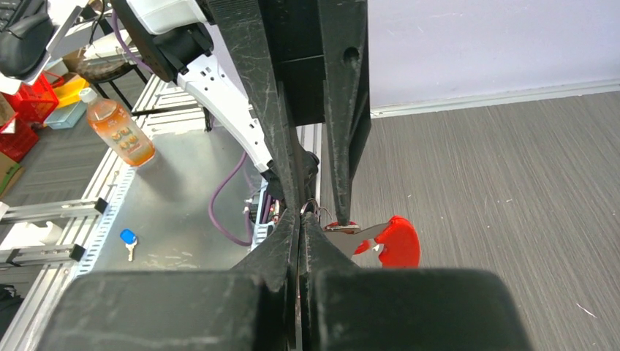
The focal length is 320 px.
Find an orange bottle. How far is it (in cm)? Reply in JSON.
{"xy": [110, 121], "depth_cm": 67.8}
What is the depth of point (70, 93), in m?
2.532
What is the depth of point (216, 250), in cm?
60.1
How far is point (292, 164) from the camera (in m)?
0.155
